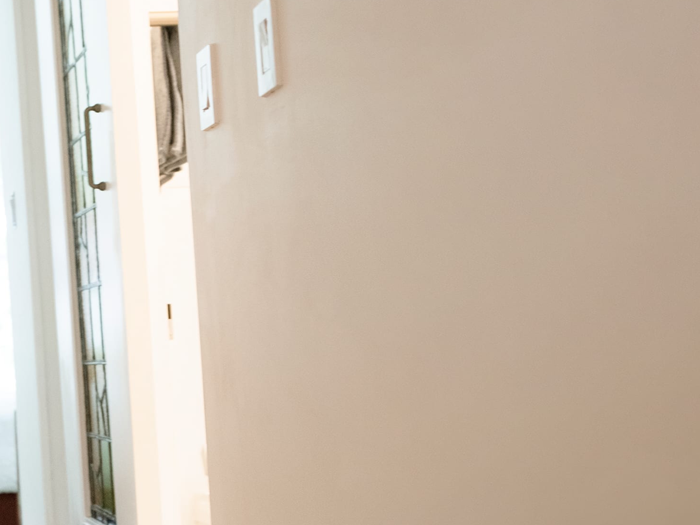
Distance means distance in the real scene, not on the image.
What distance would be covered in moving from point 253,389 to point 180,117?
264 cm

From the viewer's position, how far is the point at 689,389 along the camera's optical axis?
733 mm

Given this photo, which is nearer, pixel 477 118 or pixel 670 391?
pixel 670 391

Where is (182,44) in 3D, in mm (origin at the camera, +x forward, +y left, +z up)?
(1985, 247, 324)

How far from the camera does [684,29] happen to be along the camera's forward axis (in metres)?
0.71

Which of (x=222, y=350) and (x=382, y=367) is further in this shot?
(x=222, y=350)

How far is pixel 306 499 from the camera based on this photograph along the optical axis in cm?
148

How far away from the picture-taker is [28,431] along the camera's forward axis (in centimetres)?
399

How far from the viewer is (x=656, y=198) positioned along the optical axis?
2.47 ft

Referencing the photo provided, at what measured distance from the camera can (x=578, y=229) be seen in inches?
33.9

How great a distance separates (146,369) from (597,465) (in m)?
2.10

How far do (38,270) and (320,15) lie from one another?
260cm

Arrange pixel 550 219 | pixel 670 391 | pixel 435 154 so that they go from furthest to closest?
pixel 435 154, pixel 550 219, pixel 670 391

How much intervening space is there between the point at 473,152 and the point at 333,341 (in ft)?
1.36

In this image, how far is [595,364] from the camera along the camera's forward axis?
2.78 ft

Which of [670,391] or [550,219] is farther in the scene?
[550,219]

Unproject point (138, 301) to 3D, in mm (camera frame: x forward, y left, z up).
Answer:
(2845, 446, -82)

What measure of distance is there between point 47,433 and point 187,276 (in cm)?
59

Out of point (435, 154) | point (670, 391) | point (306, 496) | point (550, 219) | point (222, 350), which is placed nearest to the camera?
point (670, 391)

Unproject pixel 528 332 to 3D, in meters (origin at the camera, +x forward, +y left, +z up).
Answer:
(0.94, -0.13, -0.05)

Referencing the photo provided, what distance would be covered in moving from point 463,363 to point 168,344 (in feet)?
7.32

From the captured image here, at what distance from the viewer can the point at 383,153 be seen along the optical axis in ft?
3.94

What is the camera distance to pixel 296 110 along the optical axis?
1442 mm
